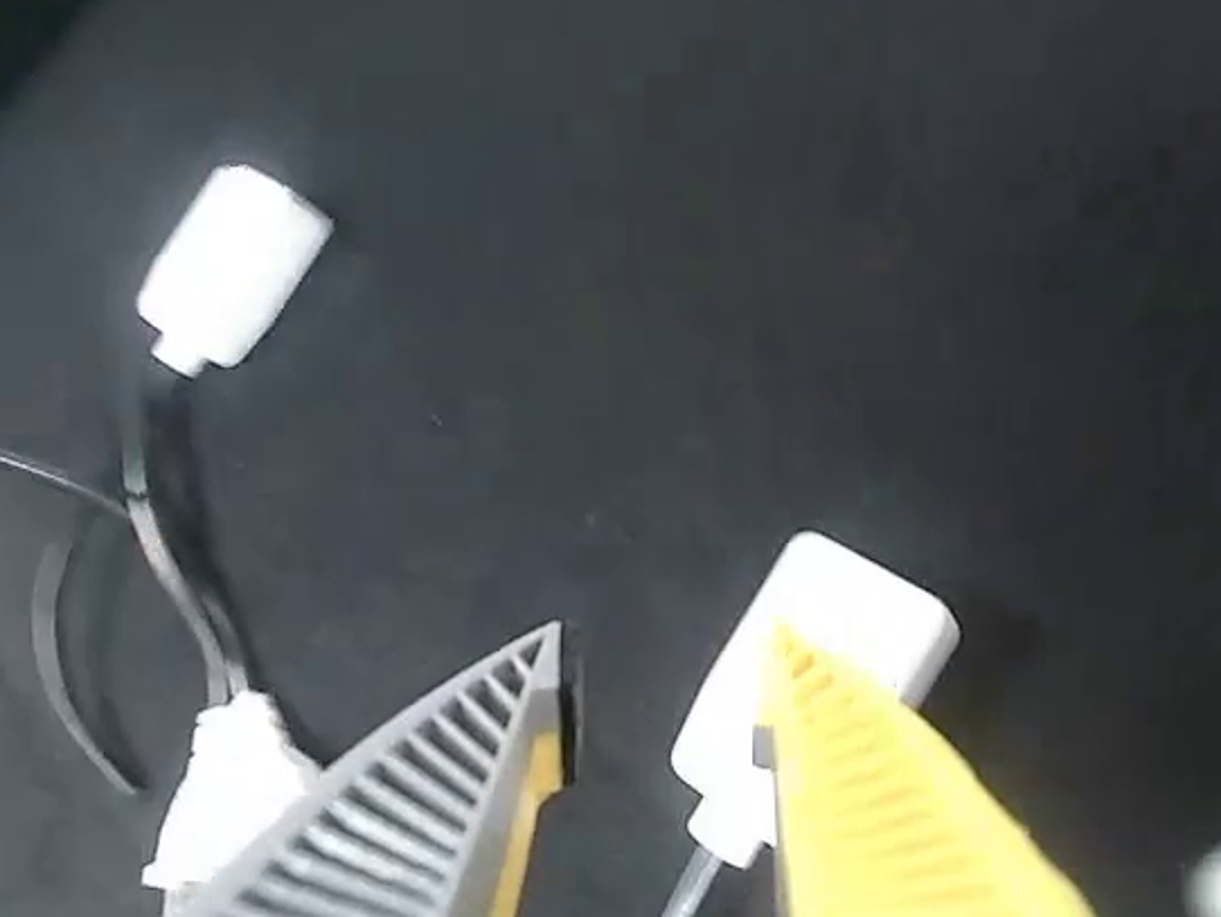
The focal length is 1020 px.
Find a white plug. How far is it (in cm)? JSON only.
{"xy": [246, 242], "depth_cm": 26.2}
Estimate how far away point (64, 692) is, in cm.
25.2
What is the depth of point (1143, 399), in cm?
18.1
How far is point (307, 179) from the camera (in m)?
0.27
